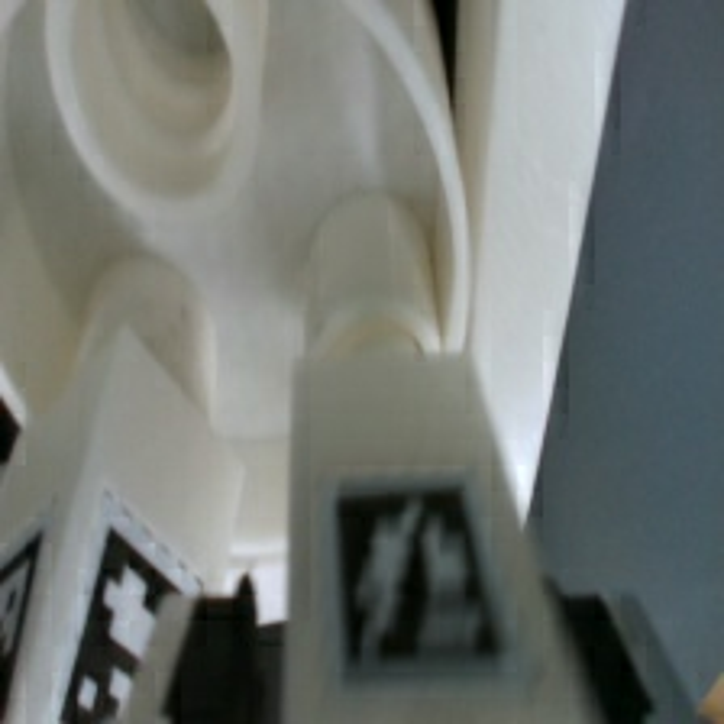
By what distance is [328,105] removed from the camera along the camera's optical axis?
103 mm

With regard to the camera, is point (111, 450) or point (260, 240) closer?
point (111, 450)

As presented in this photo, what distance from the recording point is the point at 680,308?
159mm

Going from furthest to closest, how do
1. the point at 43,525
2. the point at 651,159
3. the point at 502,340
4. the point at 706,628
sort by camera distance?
the point at 706,628 → the point at 651,159 → the point at 502,340 → the point at 43,525

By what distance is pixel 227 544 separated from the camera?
0.367ft

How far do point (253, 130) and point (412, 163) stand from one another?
3.5cm

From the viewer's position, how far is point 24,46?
9.3cm

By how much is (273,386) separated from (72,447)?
2.01 inches

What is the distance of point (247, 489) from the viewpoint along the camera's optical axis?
0.14 m

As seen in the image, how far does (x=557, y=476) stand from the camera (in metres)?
0.20

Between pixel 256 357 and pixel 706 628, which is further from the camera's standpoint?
pixel 706 628

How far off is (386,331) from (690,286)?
11.0cm

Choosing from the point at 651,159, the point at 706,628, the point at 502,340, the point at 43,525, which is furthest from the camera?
the point at 706,628

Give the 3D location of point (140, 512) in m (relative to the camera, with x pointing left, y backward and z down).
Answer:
(0.043, -0.097, 0.017)

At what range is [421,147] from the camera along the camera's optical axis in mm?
104

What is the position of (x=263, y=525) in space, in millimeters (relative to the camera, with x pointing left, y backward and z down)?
(27, -134, 25)

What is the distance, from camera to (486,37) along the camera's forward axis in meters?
0.09

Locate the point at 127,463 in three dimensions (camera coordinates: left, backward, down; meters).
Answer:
(0.045, -0.096, 0.011)

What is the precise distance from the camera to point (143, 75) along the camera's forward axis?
0.305 ft

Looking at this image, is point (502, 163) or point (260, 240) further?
point (260, 240)

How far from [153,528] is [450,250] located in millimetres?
65

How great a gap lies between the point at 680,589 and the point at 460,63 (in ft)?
0.71
